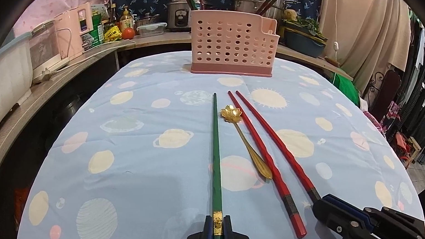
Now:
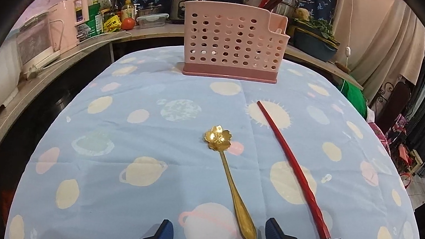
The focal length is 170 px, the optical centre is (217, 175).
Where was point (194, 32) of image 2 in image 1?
[200, 36]
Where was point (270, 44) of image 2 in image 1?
[264, 43]
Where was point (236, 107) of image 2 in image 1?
[241, 94]
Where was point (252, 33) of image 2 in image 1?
[248, 35]
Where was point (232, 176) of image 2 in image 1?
[246, 139]
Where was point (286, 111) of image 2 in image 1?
[282, 96]
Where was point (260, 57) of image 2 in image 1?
[256, 55]
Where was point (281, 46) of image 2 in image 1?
[273, 44]
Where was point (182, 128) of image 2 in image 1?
[201, 109]
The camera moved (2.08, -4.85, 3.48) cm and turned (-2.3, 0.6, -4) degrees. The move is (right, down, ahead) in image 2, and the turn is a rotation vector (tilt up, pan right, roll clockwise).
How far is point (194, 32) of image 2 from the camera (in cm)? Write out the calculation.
In image 1: (200, 36)
Lens distortion: too large to triangulate
Estimated depth: about 20.5 cm
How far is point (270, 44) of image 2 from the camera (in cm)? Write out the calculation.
In image 1: (264, 43)
Lens distortion: too large to triangulate
Estimated depth: about 22.0 cm
